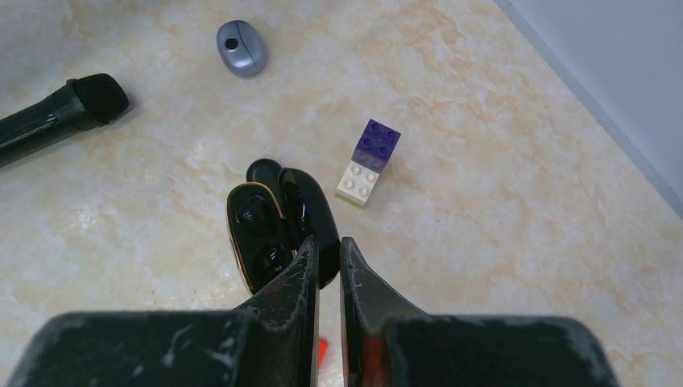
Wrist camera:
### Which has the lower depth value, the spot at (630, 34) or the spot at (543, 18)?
the spot at (630, 34)

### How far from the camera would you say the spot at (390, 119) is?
roughly 402 mm

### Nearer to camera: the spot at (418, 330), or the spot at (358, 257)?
the spot at (418, 330)

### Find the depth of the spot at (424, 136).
roughly 402 mm

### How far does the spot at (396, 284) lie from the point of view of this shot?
roughly 366 mm

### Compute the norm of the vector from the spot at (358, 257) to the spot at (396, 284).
roughly 263 mm

